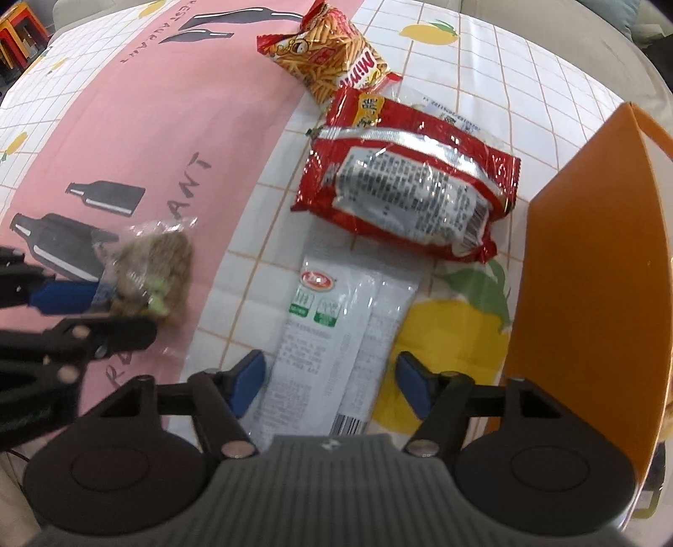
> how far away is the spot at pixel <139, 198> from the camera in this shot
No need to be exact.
19 cm
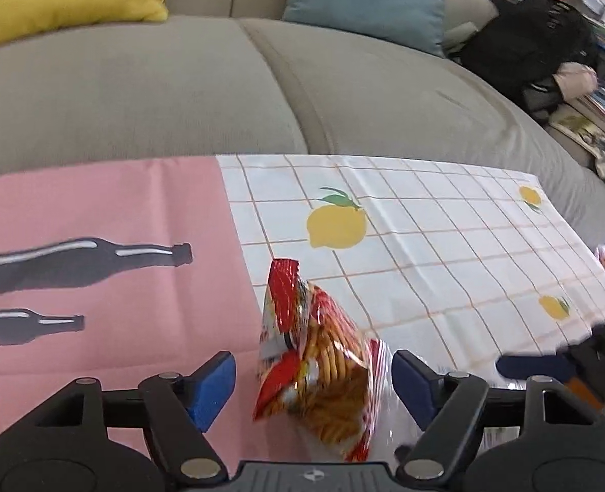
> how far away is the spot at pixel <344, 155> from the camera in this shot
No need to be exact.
43 cm
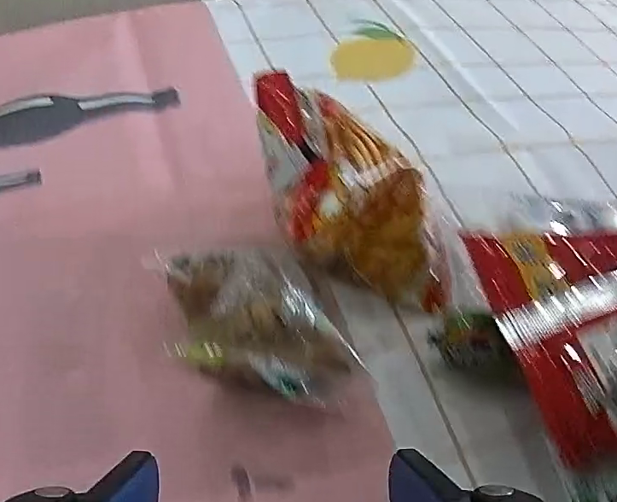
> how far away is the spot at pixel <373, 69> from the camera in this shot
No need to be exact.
38 cm
